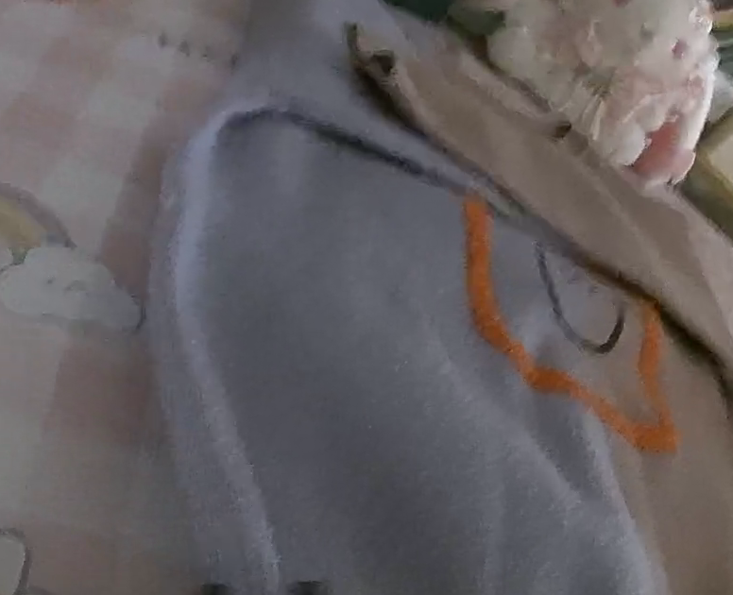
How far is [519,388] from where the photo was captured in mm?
264

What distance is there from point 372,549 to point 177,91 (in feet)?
0.672

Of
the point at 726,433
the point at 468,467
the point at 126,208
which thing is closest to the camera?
the point at 468,467

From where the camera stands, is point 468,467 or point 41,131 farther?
point 41,131

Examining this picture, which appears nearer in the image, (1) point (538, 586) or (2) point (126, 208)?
(1) point (538, 586)

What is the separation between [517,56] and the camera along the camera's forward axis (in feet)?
1.710

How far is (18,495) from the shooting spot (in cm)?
14.4

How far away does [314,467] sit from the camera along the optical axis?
0.596ft

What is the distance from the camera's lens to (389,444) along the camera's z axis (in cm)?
19.6

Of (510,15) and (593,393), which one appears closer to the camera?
(593,393)

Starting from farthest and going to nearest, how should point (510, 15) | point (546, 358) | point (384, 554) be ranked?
point (510, 15)
point (546, 358)
point (384, 554)

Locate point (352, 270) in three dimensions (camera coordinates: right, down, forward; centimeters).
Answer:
(-0.5, -0.9, 24.8)

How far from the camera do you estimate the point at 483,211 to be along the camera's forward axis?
1.081 feet

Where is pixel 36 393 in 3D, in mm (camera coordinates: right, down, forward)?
(-83, 22, 164)

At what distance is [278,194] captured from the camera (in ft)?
0.847

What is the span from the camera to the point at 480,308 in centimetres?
28.2

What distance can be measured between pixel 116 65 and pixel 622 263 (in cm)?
27.7

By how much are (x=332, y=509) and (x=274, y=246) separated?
96 mm

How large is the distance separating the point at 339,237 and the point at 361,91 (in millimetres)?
105

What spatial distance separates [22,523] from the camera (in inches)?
5.53

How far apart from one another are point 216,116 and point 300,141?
3.9cm

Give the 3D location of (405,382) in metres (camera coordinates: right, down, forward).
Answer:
(0.012, 0.025, 0.214)

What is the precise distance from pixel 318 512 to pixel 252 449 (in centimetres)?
2.4
